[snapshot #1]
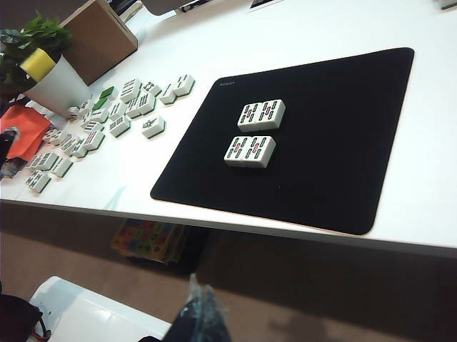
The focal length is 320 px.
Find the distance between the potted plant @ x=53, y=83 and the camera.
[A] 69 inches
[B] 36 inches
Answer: B
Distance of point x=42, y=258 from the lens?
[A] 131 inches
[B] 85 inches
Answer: B
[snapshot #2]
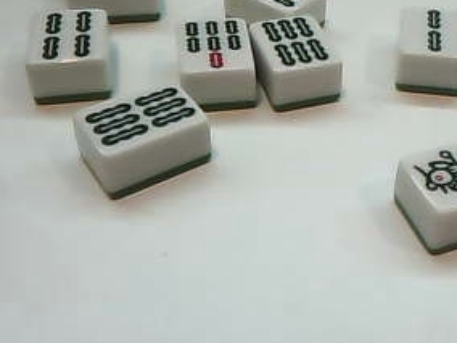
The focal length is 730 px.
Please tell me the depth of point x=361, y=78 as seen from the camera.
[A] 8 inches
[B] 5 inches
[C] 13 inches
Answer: C
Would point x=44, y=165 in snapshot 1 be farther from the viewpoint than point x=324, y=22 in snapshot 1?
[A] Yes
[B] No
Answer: A
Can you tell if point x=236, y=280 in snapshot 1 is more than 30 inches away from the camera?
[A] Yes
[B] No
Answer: A
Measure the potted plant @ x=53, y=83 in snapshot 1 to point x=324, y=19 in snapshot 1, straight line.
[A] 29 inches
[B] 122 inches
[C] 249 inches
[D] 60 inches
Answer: A
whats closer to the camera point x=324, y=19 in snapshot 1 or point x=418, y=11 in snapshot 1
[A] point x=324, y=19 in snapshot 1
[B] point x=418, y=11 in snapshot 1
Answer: B
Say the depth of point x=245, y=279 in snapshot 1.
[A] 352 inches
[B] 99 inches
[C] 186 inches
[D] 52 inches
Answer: D
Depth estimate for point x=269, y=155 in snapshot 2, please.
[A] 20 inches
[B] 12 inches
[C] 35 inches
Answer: B
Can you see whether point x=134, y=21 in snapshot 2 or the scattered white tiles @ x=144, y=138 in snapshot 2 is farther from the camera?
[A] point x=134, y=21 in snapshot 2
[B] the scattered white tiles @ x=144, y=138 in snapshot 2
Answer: A
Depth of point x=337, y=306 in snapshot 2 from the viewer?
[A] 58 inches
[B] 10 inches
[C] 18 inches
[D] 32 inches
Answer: B
